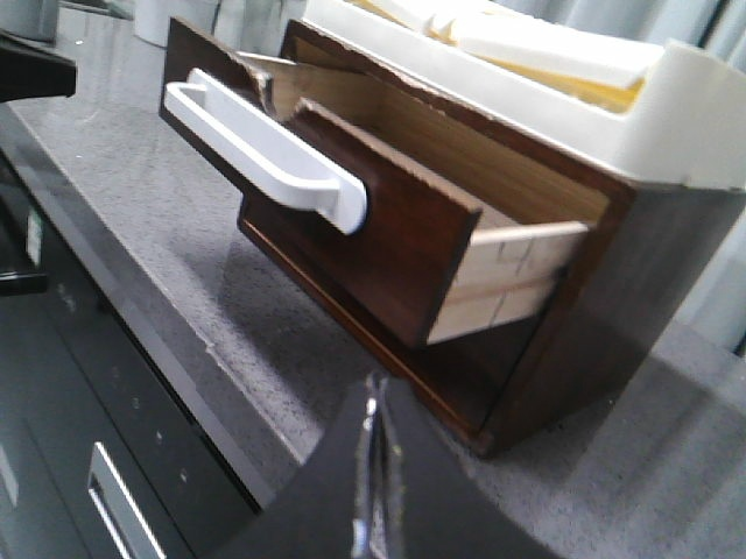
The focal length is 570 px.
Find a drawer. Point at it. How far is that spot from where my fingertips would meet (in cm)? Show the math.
Where the fingertips would meet: at (380, 422), depth: about 11.7 cm
Drawer: at (459, 241), depth: about 25.2 cm
Ahead = object depth - fingertip depth = 25.2 - 11.7 = 13.5 cm
Right of the fingertips: about 3.6 cm
Down from the fingertips: about -4.3 cm
Total distance = sqrt(ahead^2 + right^2 + down^2) = sqrt(13.5^2 + 3.6^2 + (-4.3)^2) = 14.6 cm
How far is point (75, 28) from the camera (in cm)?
109.2
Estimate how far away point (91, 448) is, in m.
0.631
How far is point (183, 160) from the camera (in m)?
0.703
